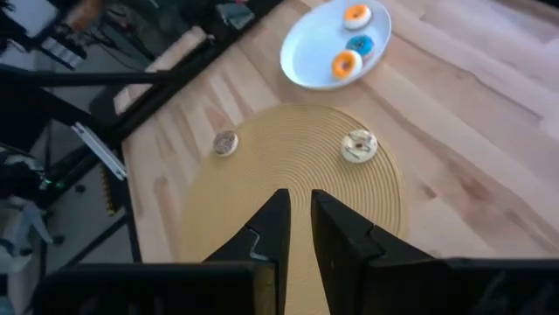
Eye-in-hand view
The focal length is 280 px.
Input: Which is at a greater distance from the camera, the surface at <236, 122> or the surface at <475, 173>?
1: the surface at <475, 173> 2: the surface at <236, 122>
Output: 2
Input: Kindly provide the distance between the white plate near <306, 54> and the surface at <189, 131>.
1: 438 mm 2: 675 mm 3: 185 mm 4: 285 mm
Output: 4
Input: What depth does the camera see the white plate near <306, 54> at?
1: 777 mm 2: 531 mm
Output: 2
